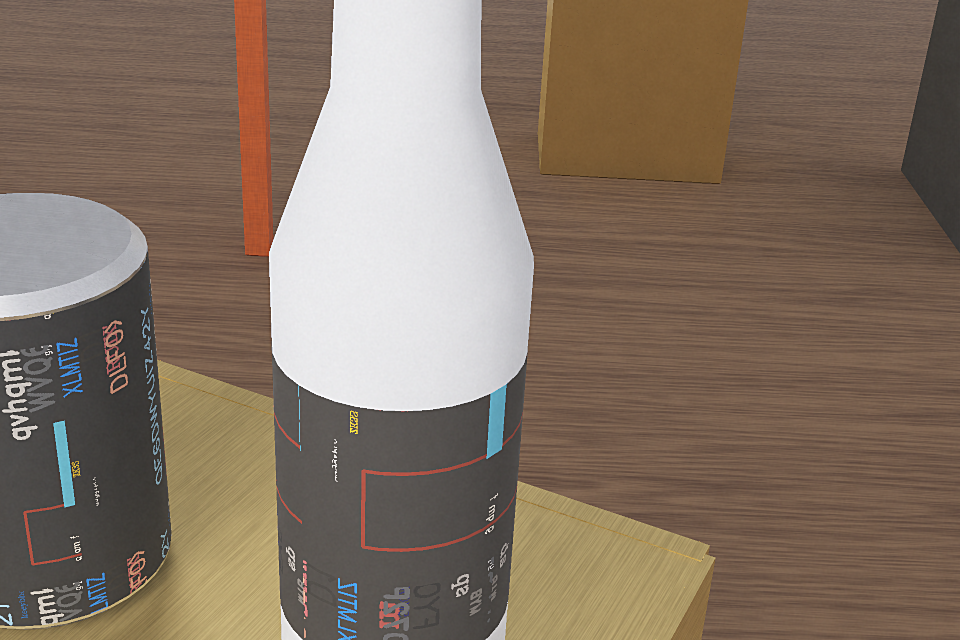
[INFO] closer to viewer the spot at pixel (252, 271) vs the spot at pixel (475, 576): spot at pixel (475, 576)
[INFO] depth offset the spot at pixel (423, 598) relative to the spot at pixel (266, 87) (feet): -7
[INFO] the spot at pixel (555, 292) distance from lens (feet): 8
